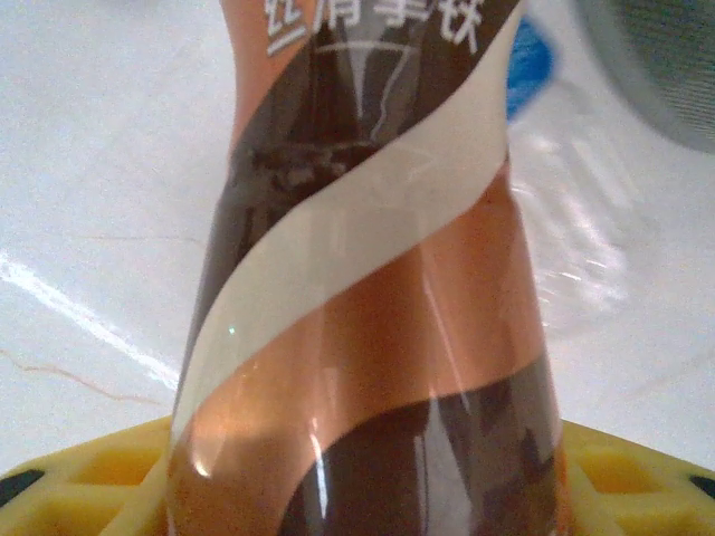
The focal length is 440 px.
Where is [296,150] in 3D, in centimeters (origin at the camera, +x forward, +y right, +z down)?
(6.0, -0.8, -1.6)

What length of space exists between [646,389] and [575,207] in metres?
0.109

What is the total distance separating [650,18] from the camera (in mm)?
152

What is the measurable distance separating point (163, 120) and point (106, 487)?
0.404ft

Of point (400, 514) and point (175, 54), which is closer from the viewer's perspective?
point (400, 514)

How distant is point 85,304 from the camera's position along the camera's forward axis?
15.3cm

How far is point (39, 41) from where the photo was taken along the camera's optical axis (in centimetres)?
13.5

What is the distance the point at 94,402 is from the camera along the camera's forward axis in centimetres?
16.1

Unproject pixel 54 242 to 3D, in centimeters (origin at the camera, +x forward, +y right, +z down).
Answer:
(14.7, -10.2, -0.9)

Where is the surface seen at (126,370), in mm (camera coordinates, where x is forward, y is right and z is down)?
(161, -85, 38)

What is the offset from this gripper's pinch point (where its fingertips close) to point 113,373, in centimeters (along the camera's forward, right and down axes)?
(6.6, -9.0, 0.5)

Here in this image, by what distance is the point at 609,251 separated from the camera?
0.669 ft

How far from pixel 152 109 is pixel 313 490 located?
14.0 centimetres

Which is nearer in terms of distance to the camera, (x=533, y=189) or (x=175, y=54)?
(x=175, y=54)

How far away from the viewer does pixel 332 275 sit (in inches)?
2.18

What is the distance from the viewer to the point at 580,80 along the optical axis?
18.3cm

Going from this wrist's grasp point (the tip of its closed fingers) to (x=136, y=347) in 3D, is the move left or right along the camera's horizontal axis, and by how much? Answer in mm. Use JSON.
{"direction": "left", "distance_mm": 82}

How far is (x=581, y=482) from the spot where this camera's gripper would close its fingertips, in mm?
45

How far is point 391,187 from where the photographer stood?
0.059 metres

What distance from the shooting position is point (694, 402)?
9.33 inches

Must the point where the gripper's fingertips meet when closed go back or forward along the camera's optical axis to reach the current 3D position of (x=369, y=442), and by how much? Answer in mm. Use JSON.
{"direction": "back", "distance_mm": 43}

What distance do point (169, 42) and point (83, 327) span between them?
0.102 m

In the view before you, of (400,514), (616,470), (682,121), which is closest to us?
(400,514)

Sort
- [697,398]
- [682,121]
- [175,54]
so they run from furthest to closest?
[697,398]
[682,121]
[175,54]

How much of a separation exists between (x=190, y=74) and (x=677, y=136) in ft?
0.665

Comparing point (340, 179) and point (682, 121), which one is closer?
point (340, 179)

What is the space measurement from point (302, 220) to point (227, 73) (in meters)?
0.116
